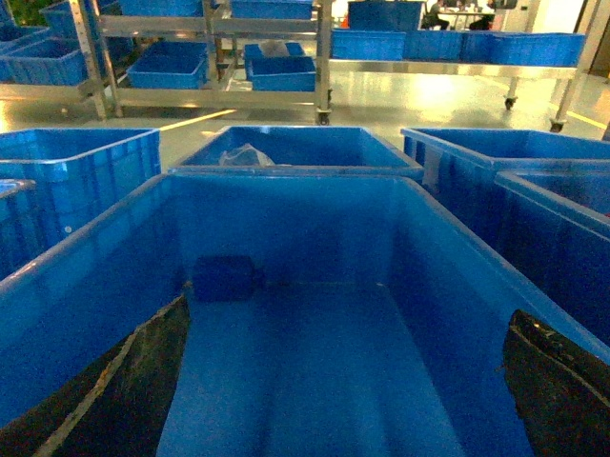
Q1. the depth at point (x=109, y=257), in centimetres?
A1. 32.8 centimetres

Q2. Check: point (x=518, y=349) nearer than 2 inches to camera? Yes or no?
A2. no

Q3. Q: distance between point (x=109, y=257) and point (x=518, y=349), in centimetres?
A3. 32.5 centimetres

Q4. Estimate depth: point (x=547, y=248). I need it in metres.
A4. 0.415 metres

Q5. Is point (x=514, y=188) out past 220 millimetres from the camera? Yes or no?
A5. yes

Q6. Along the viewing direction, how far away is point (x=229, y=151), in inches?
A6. 33.5 inches

